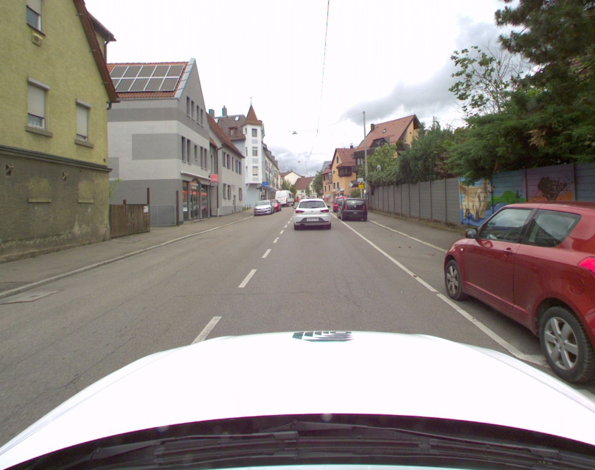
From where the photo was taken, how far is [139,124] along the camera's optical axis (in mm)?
22911

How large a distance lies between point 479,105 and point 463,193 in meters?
3.26

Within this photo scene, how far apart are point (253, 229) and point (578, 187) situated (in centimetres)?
1384

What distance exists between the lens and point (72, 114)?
12.6 metres

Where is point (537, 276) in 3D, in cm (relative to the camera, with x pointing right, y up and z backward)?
(230, -38, -339)

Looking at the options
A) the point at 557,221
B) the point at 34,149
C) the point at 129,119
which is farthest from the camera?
the point at 129,119

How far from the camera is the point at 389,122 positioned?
2657 inches

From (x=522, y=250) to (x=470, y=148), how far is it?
5.55 metres

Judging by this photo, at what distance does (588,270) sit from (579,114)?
4565mm

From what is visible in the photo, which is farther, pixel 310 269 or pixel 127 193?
pixel 127 193

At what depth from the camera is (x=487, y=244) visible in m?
4.40

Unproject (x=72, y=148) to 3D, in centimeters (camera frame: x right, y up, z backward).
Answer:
(-772, 298, -1264)

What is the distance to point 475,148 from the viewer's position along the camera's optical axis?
797 cm

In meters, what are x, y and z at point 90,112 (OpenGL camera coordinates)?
(-7.74, 4.57, -13.61)

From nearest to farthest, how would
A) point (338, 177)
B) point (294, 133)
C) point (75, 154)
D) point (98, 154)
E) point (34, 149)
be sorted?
point (34, 149) < point (75, 154) < point (98, 154) < point (294, 133) < point (338, 177)

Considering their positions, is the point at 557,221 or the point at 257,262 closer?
the point at 557,221

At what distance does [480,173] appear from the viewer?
997 centimetres

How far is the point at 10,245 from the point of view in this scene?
10278mm

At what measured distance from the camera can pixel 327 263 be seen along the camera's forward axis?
8342 mm

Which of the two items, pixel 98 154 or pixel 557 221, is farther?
pixel 98 154

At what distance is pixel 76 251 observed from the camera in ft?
40.1

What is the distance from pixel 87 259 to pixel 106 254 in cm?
93

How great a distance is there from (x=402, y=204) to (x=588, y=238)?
64.6 ft
